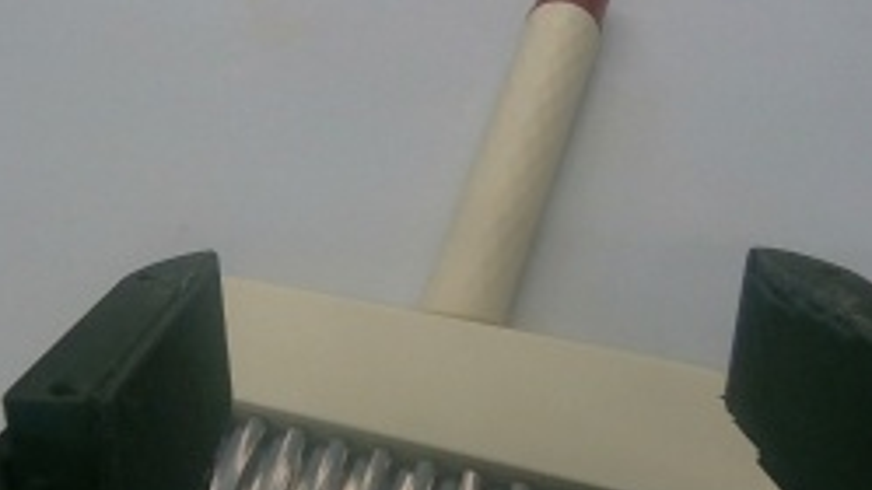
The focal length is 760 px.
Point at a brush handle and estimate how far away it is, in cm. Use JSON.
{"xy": [492, 236], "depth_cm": 20.3}
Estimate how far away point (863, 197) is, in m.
0.199
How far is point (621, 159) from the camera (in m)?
0.217
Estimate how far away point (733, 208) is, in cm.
20.2
